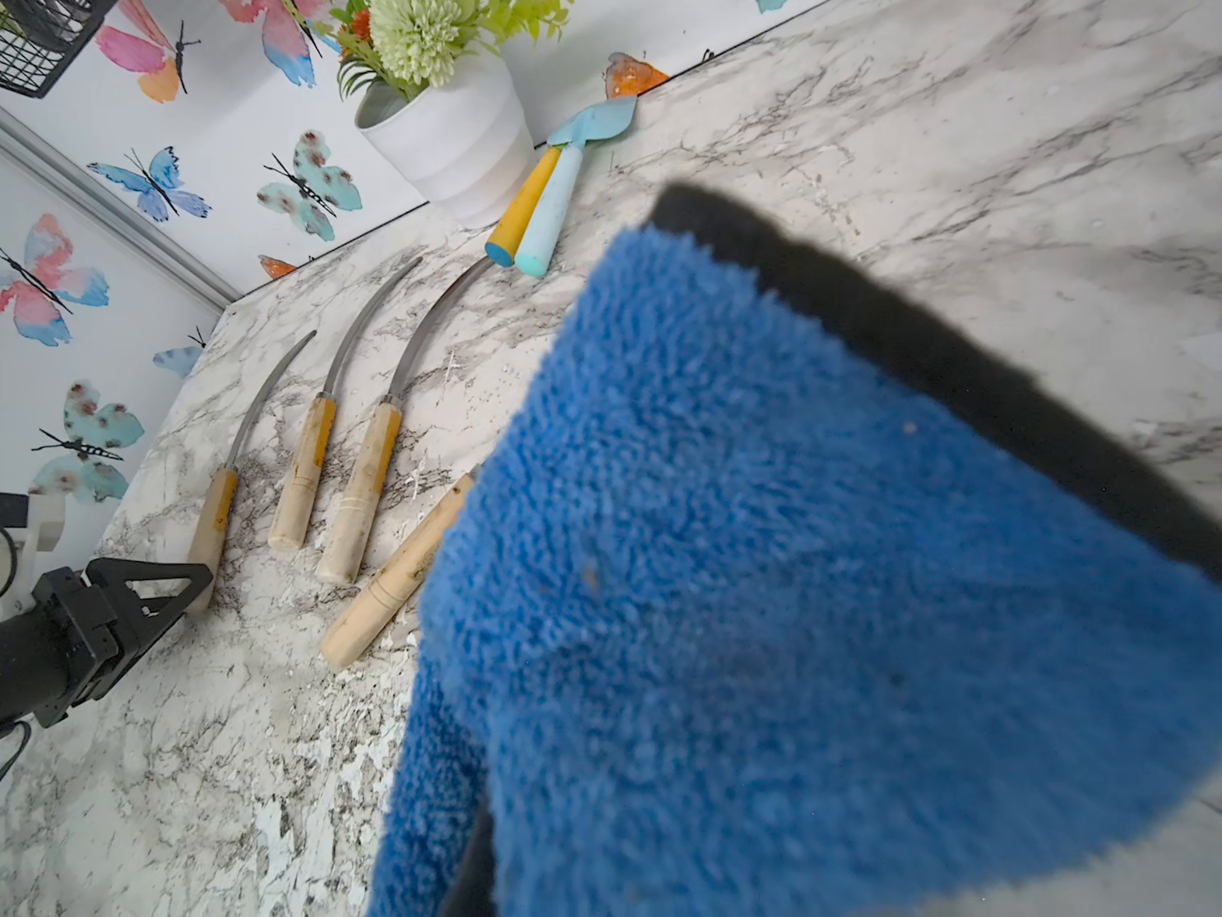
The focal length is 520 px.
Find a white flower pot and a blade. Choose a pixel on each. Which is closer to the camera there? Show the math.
White flower pot: at (454, 139), depth ≈ 39.3 cm
Blade: at (339, 360), depth ≈ 48.6 cm
Depths: 39.3 < 48.6
Closer: white flower pot
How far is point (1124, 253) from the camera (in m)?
0.202
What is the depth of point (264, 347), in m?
0.619
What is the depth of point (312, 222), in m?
0.669
